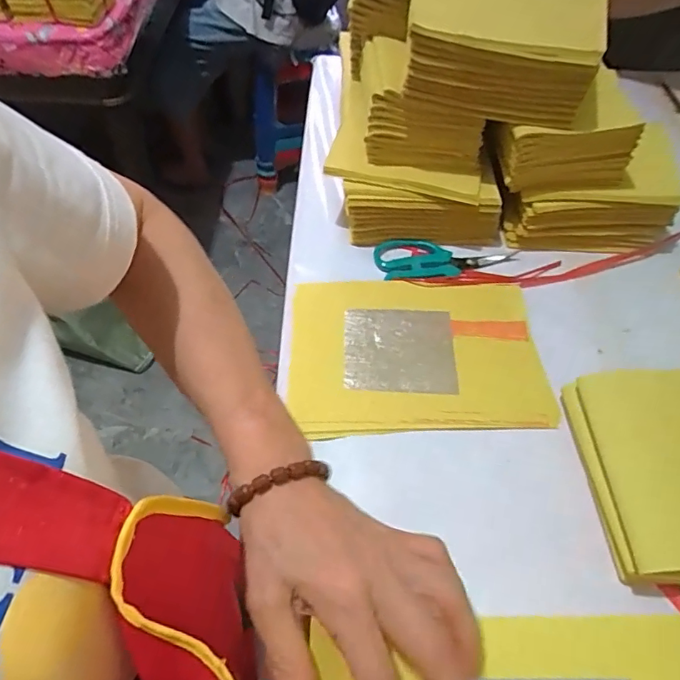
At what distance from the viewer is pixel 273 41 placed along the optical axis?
1.536m

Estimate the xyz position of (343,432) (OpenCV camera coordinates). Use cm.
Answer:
(0.3, 7.8, 43.2)

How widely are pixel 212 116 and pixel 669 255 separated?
1.760 m

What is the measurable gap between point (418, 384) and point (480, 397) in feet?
0.181

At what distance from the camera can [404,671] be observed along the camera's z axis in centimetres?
25.9

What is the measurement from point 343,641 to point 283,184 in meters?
1.883

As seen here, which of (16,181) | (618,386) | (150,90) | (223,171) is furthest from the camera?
(223,171)

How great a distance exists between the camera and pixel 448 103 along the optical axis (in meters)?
0.479

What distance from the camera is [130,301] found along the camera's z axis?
31.9 centimetres

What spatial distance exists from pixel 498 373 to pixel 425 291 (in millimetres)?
111

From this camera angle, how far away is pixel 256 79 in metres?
1.717

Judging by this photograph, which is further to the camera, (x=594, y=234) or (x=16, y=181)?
(x=594, y=234)

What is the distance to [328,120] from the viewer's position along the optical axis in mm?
701

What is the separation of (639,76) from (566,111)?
0.476 meters

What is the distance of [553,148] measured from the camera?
1.620 ft

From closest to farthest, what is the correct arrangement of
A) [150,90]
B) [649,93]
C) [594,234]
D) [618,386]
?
1. [618,386]
2. [594,234]
3. [649,93]
4. [150,90]

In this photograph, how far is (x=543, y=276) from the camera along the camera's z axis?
55.1 centimetres

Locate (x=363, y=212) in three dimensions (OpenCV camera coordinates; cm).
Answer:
(2.4, -13.4, 54.2)

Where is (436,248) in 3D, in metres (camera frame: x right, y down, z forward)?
(0.106, -0.101, 0.565)

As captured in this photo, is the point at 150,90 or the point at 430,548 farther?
the point at 150,90

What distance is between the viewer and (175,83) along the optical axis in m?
1.722

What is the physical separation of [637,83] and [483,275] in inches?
19.60

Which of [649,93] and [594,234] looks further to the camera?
[649,93]
